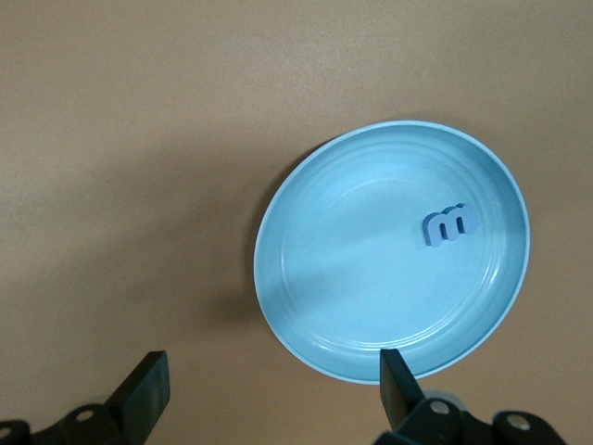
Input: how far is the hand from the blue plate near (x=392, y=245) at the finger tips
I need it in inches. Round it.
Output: The distance from the fingertips to the blue plate near (x=392, y=245) is 5 inches.
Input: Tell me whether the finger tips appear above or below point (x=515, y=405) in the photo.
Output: In the photo, the finger tips are above point (x=515, y=405).
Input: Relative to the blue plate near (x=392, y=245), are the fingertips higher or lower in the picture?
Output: The fingertips are lower in the picture.
